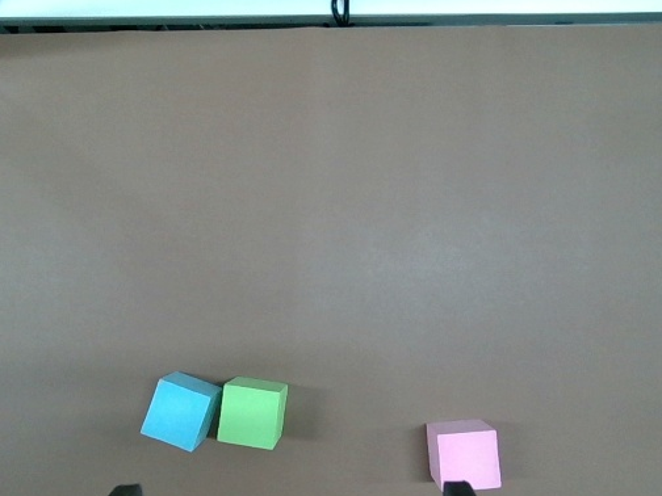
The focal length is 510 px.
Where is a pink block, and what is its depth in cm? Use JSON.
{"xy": [461, 446], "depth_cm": 52.3}
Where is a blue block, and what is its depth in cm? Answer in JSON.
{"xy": [184, 404], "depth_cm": 52.8}
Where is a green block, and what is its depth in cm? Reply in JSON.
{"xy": [251, 402], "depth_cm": 52.5}
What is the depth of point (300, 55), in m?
0.587
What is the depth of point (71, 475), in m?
0.591
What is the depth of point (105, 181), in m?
0.593
